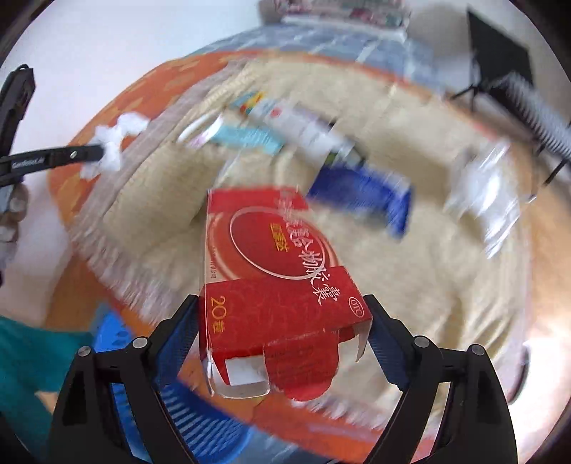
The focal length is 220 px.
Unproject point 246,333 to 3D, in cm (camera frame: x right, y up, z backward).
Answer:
(-1.3, -3.7, -7.8)

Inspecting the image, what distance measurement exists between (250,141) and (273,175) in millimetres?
59

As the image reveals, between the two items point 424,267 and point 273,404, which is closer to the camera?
point 273,404

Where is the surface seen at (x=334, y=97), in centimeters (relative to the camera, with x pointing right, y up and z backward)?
(8.2, 21.3, -28.0)

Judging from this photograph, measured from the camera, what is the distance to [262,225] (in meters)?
0.130

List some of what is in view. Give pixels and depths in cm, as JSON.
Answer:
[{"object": "red box", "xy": [275, 286], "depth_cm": 9.7}]

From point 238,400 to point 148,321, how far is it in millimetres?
109

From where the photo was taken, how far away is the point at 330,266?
108mm

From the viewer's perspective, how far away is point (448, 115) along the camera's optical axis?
270mm

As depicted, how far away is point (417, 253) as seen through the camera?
174 millimetres

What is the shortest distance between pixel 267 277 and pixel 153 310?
0.144m

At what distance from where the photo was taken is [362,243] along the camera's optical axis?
7.14 inches

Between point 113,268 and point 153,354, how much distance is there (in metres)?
0.194

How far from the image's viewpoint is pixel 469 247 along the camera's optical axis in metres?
0.173

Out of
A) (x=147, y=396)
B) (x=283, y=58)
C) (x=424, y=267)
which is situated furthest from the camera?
(x=283, y=58)

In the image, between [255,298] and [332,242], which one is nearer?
[255,298]

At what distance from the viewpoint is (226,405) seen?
138 millimetres

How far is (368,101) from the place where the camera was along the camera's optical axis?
0.275 meters
